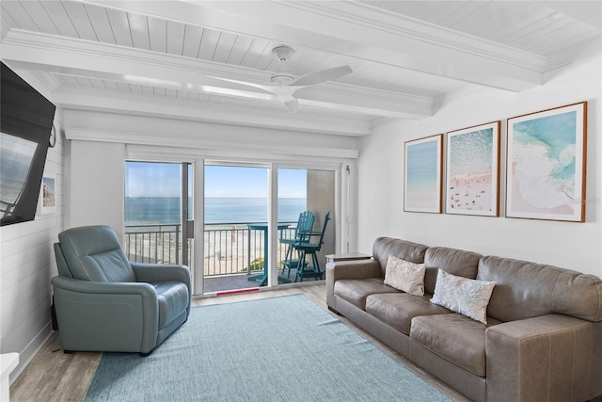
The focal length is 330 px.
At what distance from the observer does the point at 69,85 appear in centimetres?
343

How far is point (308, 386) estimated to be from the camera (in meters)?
2.44

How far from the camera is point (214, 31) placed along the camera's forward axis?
7.58ft

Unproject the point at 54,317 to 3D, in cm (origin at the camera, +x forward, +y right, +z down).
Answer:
(330, -244, 115)

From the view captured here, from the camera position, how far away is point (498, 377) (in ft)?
6.59

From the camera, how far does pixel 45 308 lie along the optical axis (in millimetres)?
3264

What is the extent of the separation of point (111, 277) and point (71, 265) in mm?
352

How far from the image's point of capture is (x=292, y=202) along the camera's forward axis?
5.14 metres

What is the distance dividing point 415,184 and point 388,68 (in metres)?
1.63

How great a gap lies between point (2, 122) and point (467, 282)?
3.50 m

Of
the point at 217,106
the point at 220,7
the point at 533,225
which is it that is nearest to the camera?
the point at 220,7

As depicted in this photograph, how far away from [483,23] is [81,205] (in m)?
4.28

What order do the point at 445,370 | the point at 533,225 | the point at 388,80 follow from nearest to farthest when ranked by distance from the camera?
1. the point at 445,370
2. the point at 533,225
3. the point at 388,80

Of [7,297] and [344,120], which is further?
[344,120]

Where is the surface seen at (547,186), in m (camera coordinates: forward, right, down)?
(2.67, 1.97, -0.11)

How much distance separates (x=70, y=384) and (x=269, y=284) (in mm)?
2797

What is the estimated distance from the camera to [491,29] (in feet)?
7.41

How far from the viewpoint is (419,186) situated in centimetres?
403

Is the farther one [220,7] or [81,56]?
[81,56]

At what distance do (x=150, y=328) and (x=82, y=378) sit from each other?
55 centimetres

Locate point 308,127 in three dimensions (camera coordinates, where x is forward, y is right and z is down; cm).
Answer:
(459, 10, -101)

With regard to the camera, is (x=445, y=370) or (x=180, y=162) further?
(x=180, y=162)

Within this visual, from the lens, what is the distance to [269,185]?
4.96 metres
